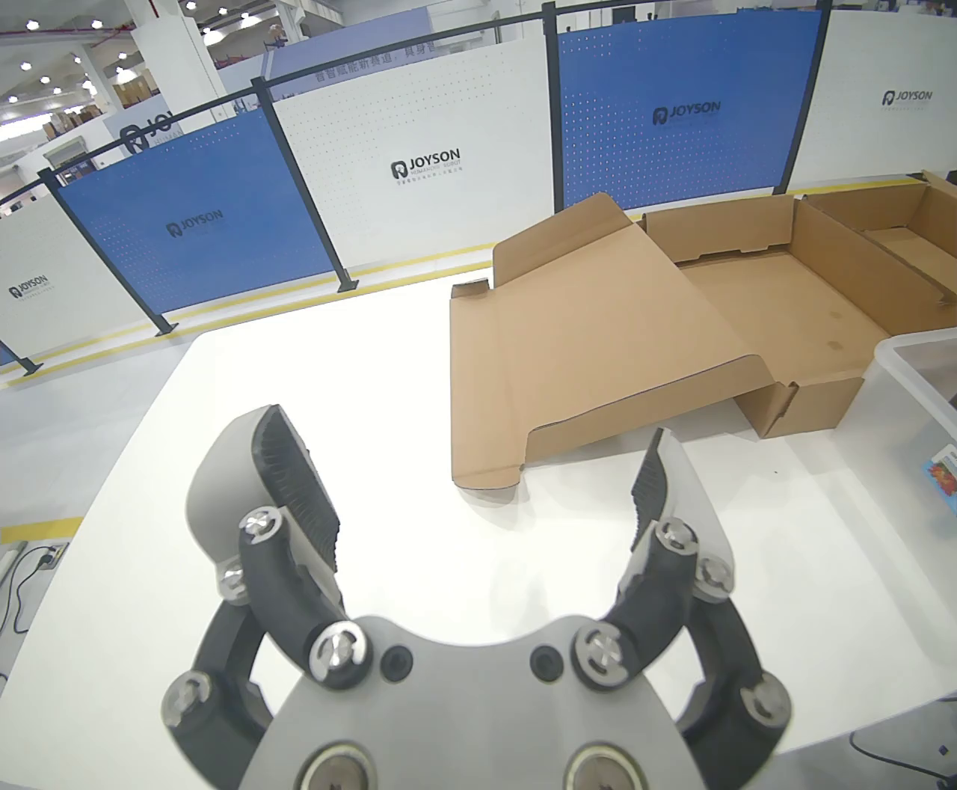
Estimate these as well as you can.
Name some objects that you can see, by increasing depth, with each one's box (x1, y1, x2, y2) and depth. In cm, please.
1. open brown cardboard box: [450, 195, 955, 489], 37.6 cm
2. white pillar: [126, 0, 235, 133], 183.9 cm
3. blue partition panel: [559, 10, 820, 209], 188.4 cm
4. white partition panel: [275, 37, 553, 266], 201.8 cm
5. blue partition panel: [62, 109, 332, 313], 218.1 cm

